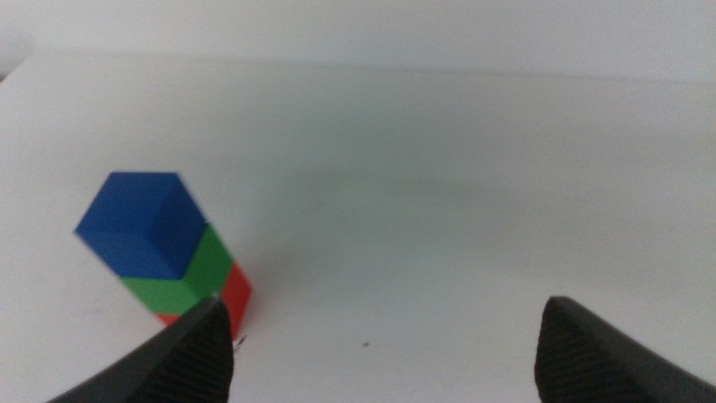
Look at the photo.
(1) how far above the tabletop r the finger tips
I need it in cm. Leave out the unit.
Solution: 25.4
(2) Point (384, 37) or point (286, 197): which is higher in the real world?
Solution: point (384, 37)
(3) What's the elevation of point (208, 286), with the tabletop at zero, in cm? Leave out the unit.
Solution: 7.2
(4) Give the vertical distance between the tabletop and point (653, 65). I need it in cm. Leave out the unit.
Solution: 2.3
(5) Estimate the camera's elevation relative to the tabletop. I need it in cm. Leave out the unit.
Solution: 36.5
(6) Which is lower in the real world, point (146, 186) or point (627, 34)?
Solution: point (627, 34)
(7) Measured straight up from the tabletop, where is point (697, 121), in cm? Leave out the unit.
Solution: 0.0
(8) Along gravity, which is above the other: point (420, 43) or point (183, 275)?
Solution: point (183, 275)
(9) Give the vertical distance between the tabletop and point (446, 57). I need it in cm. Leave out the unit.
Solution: 2.3
